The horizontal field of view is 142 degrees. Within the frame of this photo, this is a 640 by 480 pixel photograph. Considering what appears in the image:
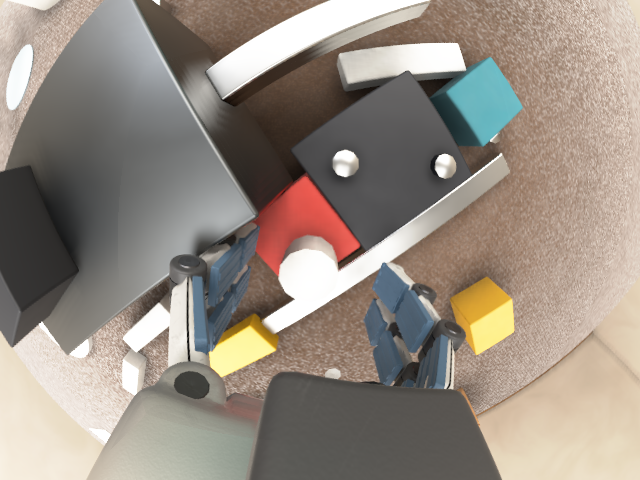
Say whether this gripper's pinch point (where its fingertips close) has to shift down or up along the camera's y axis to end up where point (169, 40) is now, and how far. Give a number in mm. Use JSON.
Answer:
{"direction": "up", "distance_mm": 125}

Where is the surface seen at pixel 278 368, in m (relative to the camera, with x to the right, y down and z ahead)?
(-0.049, 0.152, 0.277)

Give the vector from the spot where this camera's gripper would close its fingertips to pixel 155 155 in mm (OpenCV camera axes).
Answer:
(-63, -62, -62)

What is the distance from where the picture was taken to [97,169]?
85mm

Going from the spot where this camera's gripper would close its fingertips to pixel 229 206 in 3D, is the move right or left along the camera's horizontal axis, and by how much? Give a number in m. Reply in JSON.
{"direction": "left", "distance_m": 0.031}

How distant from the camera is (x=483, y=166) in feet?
0.618

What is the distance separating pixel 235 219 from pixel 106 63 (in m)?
0.102

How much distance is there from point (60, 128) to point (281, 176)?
145mm

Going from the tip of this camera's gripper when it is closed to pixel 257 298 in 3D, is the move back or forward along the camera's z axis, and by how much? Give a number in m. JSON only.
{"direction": "forward", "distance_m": 0.097}

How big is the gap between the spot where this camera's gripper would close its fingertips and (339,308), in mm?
109

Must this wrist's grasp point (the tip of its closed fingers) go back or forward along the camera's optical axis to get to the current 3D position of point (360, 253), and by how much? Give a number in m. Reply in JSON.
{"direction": "forward", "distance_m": 0.071}

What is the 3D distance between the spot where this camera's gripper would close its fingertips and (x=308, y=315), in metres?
0.113

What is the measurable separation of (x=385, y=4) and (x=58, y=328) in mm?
324

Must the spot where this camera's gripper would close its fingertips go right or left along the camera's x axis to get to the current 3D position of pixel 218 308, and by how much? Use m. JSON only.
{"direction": "left", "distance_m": 0.045}

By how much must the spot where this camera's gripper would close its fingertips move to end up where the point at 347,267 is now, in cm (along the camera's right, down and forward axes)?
(2.7, -0.5, 7.1)

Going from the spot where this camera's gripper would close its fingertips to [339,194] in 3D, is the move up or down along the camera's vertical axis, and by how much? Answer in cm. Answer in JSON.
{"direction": "up", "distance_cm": 5.7}

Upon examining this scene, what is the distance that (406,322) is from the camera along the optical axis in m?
0.116

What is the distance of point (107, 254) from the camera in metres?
0.099

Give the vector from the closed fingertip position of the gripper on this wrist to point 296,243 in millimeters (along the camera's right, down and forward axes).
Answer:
(-12, -26, 14)

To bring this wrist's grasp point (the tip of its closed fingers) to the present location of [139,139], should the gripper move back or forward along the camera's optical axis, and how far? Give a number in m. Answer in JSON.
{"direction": "back", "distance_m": 0.065}
